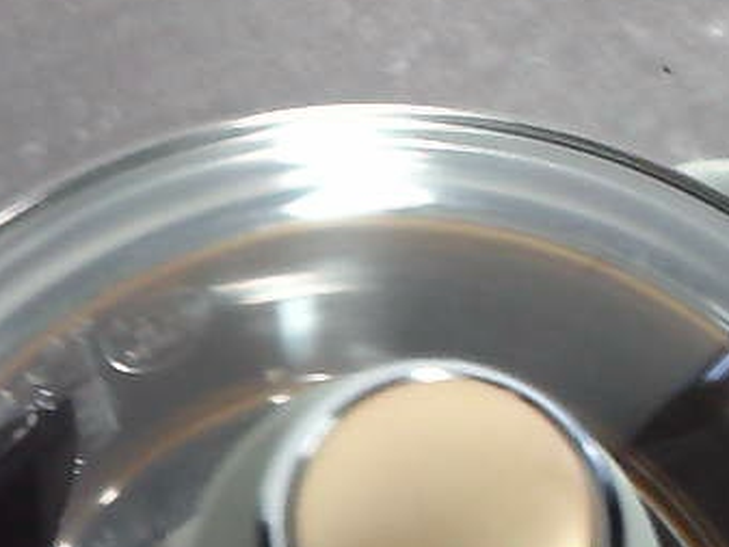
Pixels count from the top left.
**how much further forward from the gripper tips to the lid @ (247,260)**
9.8 centimeters

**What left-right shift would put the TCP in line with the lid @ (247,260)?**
3.8 centimeters left

